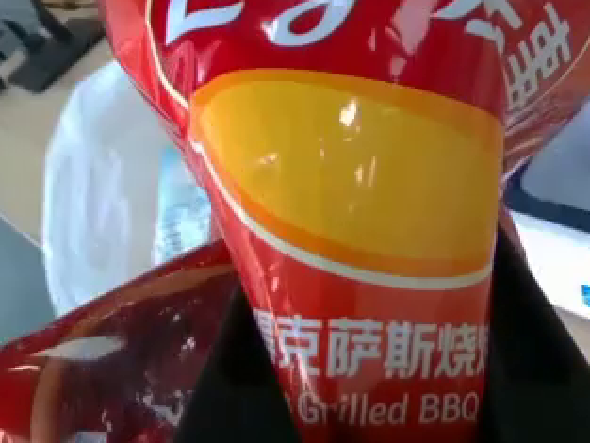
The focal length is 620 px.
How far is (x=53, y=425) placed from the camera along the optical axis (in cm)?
8.9

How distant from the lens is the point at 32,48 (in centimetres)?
121.2

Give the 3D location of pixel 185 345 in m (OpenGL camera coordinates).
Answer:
(-0.016, -0.019, -0.094)

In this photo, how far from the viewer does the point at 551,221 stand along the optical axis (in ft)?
0.907

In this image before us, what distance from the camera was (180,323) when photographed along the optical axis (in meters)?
0.096

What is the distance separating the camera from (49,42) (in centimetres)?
120.5

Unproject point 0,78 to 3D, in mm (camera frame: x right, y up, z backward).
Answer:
(-557, 272, -1201)

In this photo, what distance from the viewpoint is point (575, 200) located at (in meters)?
0.282

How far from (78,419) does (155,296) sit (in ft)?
0.072

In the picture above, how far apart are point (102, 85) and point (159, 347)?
0.484 metres

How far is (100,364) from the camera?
93 mm

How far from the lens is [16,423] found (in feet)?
0.298

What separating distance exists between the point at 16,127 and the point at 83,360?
102.7cm

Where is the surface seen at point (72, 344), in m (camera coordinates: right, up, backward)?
(-0.034, -0.019, -0.097)

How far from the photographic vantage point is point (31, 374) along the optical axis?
9.4 centimetres
